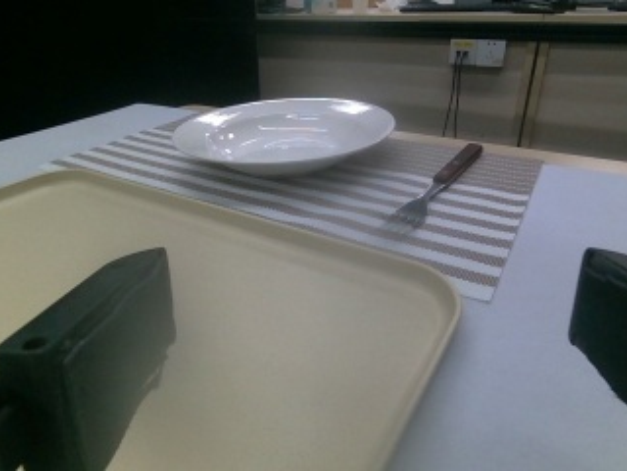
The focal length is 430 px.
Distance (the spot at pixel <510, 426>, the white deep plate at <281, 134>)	38.1cm
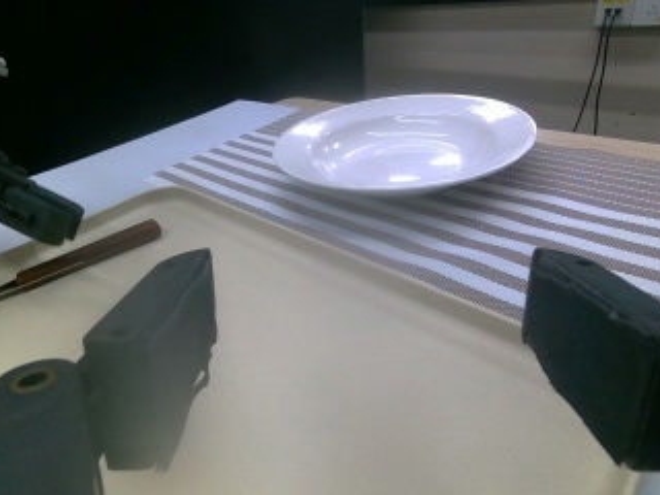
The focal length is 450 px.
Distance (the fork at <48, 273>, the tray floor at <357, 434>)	24.7cm
